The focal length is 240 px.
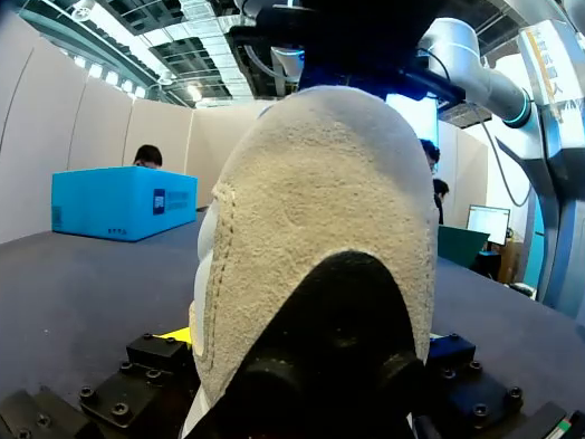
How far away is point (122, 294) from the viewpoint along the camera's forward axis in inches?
6.92

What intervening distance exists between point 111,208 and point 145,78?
604.7 cm

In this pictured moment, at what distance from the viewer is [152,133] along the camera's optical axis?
2179 millimetres

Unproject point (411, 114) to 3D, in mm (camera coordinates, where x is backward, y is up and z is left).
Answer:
(-1561, 844, -921)

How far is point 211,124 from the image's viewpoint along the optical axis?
8.282 ft

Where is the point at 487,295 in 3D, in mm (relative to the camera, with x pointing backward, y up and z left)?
(-227, -99, -265)

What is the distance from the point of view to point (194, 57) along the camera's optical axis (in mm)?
3924

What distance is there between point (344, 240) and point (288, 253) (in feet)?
0.042

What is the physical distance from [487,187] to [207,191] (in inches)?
137.09

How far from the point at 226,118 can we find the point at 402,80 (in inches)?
108.54

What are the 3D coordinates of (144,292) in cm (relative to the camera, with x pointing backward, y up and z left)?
(-19.2, -6.9, 14.7)

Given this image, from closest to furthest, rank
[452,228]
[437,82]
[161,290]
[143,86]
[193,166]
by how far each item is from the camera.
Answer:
[437,82] → [161,290] → [452,228] → [193,166] → [143,86]

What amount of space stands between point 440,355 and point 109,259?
373mm

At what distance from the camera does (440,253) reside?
817mm

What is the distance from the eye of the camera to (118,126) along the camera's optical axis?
70.62 inches

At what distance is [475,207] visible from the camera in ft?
6.758

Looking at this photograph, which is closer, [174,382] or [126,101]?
[174,382]

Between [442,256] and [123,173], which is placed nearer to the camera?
[123,173]

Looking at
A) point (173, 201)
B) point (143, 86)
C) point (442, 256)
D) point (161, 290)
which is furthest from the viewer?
point (143, 86)

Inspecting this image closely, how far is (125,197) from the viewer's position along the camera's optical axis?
1.177 feet

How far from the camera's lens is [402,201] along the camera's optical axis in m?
0.056

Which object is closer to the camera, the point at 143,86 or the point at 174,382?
the point at 174,382

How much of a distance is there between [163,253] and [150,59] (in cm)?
566.9
